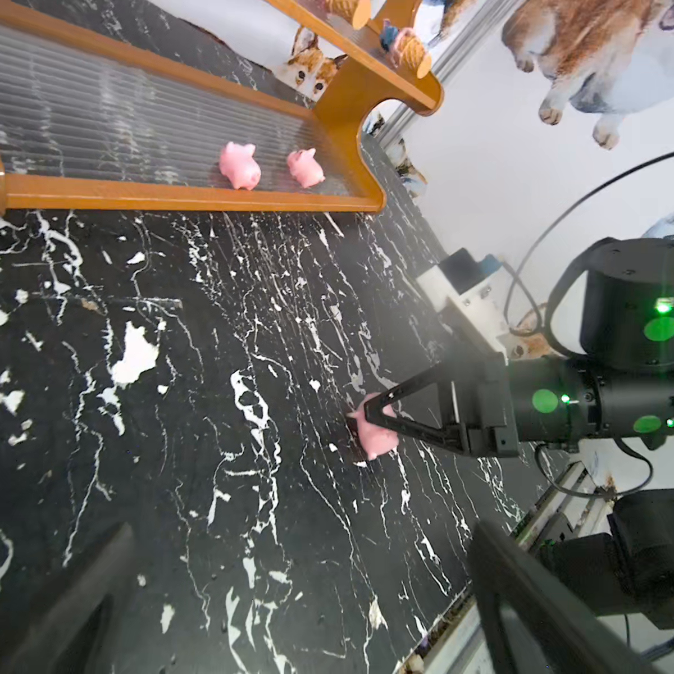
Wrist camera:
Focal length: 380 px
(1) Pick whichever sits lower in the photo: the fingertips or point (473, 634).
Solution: point (473, 634)
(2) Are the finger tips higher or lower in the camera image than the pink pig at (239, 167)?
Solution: lower
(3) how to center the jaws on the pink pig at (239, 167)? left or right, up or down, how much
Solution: left: 0.060 m, up: 0.056 m
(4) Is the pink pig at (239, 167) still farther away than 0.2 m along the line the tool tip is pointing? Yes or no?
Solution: yes
